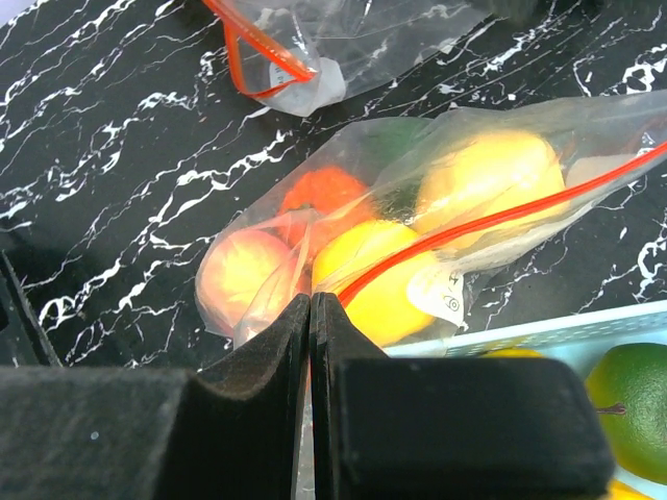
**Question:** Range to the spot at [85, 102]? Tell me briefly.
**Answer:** 43.4 centimeters from the camera.

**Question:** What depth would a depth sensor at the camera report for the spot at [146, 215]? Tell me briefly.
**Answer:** 37.8 centimeters, roughly.

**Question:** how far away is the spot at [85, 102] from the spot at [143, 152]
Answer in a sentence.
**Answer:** The distance is about 10.6 centimeters.

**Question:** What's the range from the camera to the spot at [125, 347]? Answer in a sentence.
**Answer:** The depth is 34.2 centimeters.

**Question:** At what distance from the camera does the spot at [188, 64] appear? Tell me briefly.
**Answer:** Somewhere near 42.5 centimeters.

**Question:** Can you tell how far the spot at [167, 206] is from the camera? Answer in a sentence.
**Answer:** It's 37.7 centimeters away.

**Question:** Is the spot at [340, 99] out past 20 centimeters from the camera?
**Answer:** Yes

